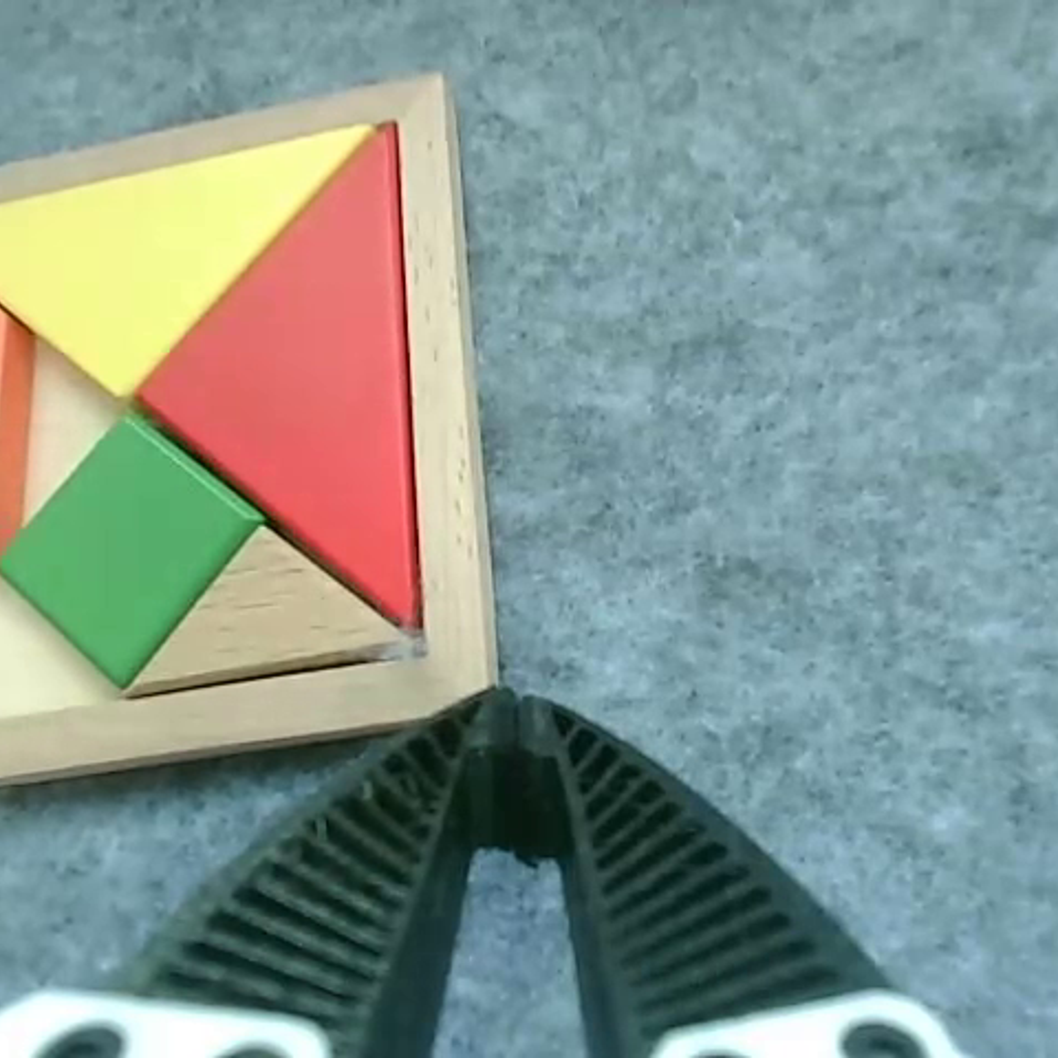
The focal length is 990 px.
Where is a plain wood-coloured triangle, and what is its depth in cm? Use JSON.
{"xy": [261, 620], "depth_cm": 15.2}
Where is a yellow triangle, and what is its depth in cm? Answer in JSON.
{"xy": [142, 245], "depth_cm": 17.8}
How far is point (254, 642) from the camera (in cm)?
15.1
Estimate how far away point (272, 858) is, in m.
0.094
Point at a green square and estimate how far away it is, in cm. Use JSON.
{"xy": [128, 541], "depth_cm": 16.0}
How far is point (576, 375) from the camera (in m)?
0.165
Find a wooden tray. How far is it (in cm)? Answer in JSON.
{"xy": [444, 397], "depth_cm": 15.9}
